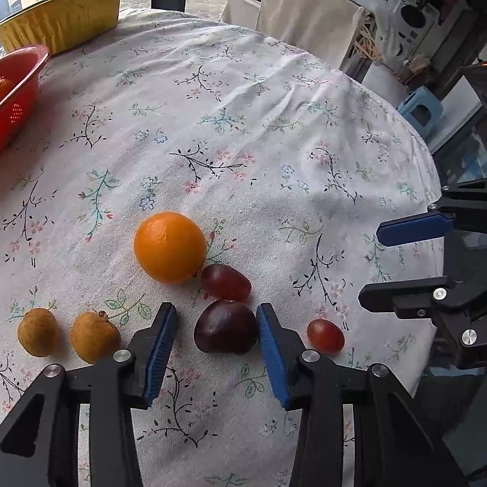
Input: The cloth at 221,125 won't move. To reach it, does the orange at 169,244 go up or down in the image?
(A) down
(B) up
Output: (B) up
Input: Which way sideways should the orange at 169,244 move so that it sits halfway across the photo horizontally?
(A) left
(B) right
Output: (B) right
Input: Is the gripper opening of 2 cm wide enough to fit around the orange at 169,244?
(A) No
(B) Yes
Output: (A) No
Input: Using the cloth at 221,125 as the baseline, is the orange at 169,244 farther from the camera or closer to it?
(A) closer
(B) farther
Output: (A) closer
